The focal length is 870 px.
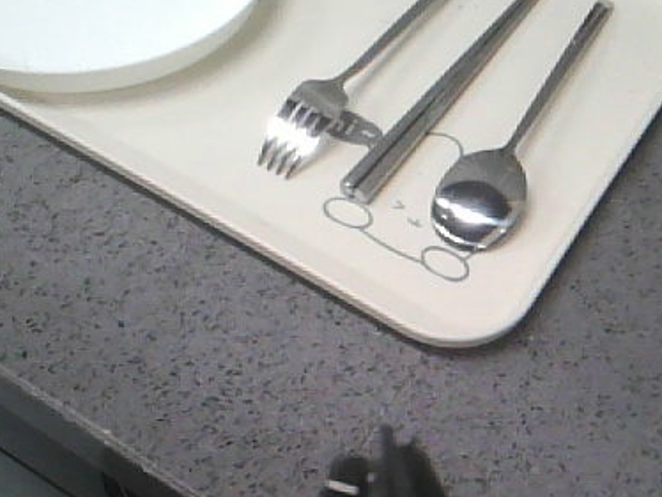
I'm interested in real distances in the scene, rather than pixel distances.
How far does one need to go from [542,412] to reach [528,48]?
0.651 feet

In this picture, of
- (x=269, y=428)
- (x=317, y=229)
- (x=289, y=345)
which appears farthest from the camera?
(x=317, y=229)

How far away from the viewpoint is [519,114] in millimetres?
400

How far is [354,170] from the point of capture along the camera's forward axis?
369mm

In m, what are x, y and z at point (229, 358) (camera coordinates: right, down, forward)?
(-0.037, 0.040, 0.320)

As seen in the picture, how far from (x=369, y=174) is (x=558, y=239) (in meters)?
0.083

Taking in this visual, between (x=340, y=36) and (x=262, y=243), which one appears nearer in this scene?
(x=262, y=243)

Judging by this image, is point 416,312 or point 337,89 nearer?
point 416,312

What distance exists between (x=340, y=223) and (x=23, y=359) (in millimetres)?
131

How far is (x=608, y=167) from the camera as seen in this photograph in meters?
0.378

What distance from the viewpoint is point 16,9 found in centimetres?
42.9

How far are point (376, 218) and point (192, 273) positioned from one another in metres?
0.078

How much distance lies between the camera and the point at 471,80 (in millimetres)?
413

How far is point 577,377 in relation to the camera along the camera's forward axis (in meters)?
0.318

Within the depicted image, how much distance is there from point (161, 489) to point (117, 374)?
4.5cm

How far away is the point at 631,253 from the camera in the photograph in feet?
1.161

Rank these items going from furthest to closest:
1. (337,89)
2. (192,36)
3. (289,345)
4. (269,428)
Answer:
1. (192,36)
2. (337,89)
3. (289,345)
4. (269,428)

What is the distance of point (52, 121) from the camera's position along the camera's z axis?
0.387 meters

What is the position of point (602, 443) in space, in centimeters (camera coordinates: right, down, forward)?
(9.6, 6.9, 30.2)

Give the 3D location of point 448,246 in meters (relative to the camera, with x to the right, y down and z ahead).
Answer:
(0.048, -0.001, 0.353)

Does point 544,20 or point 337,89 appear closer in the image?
point 337,89

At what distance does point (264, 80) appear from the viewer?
0.408 meters

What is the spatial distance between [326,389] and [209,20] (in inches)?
8.00
